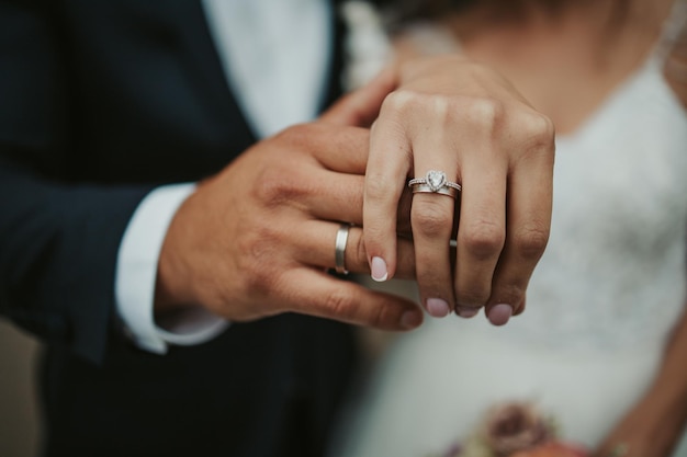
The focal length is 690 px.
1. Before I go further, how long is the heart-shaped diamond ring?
0.018 m
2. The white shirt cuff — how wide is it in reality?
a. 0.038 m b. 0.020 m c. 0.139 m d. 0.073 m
d
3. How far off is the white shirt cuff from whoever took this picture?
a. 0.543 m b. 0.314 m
b
